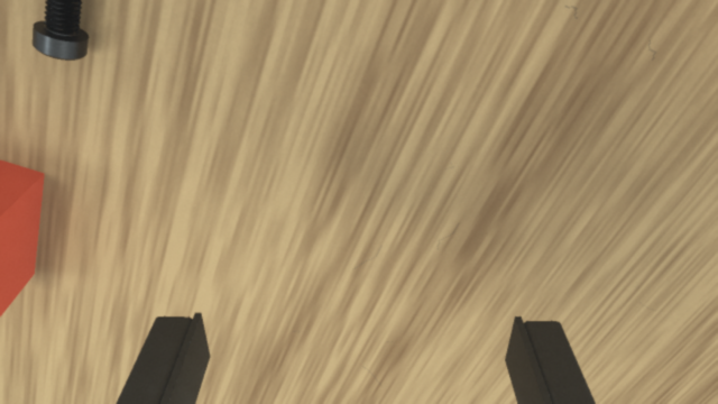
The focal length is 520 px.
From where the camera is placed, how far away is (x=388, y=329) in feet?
0.815

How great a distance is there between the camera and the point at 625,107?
190 mm

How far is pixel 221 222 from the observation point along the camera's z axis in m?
0.215

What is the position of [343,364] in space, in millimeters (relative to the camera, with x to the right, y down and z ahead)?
(-8, 81, 261)

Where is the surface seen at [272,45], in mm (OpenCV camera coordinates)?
(-29, -53, 177)

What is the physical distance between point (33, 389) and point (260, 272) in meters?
0.146

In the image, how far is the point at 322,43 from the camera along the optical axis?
0.176 meters

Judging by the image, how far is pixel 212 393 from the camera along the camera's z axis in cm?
27.2

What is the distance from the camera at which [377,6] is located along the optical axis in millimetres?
170

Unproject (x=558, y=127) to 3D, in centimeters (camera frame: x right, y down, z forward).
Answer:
(7.4, -2.8, 19.4)

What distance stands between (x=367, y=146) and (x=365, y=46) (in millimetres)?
37

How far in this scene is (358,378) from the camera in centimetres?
26.7

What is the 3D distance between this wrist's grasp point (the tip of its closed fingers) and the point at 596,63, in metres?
0.135

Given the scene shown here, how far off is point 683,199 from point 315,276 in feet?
0.510

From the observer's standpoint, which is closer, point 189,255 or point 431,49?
point 431,49

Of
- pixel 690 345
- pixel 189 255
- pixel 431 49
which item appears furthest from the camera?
pixel 690 345

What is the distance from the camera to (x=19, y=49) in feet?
0.579

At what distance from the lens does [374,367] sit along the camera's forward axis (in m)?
0.263

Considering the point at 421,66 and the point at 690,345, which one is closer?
the point at 421,66

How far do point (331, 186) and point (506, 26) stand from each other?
86 mm

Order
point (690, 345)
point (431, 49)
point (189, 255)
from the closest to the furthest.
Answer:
point (431, 49) → point (189, 255) → point (690, 345)

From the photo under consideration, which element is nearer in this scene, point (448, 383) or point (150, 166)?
point (150, 166)

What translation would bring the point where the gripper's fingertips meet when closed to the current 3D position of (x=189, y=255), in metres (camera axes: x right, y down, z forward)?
(-0.072, -0.004, 0.118)

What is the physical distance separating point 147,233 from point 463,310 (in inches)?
5.66

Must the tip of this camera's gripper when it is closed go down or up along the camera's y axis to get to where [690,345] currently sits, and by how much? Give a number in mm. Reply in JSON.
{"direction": "down", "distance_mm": 43}

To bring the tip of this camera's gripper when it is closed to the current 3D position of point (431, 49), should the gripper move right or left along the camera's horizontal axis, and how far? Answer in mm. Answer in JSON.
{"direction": "right", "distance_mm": 25}
